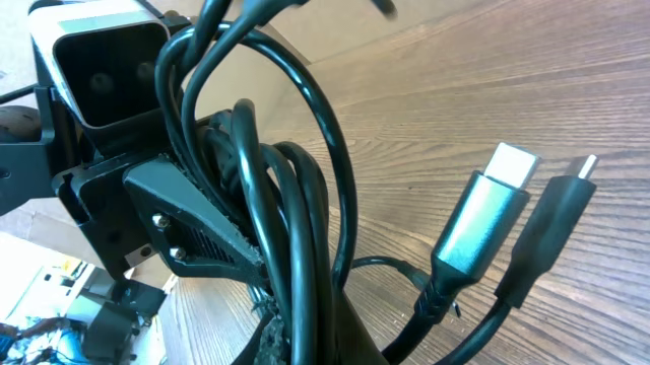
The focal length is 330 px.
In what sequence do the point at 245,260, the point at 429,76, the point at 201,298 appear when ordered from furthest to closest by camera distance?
the point at 201,298 > the point at 429,76 > the point at 245,260

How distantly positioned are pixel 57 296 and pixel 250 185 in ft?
14.579

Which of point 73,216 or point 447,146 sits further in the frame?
point 447,146

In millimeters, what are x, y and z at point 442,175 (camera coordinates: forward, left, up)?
(390, -142, 6)

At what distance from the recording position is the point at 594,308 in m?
0.228

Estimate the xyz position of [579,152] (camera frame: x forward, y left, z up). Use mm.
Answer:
(287, -226, 25)

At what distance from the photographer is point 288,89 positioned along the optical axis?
1.000m

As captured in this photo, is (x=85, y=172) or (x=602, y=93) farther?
(x=602, y=93)

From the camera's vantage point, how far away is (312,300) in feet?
0.219

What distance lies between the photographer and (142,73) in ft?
0.460

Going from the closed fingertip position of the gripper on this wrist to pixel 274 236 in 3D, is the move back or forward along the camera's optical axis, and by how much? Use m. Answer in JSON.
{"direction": "back", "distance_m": 0.021}

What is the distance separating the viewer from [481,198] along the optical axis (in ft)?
0.256

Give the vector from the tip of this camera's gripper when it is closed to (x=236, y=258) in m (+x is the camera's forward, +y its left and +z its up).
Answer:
(0.041, 0.035, 0.003)

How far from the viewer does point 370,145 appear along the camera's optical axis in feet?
1.745

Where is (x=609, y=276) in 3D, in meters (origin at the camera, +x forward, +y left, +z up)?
(0.231, -0.204, -0.068)

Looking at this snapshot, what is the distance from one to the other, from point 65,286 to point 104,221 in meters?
4.285

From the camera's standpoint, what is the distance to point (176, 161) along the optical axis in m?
0.158

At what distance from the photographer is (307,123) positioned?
764mm

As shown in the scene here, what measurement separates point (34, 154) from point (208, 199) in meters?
0.128

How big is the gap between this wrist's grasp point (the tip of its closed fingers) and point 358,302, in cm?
31.5

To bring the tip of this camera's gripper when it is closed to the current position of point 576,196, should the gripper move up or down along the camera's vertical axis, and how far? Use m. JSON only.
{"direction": "up", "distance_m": 0.031}

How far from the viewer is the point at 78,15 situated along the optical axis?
122 mm

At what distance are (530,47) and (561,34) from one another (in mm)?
30

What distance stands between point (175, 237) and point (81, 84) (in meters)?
0.076

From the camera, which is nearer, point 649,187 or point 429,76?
point 649,187

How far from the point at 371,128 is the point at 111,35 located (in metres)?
0.461

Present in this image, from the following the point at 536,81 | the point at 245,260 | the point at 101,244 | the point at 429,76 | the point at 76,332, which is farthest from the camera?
the point at 76,332
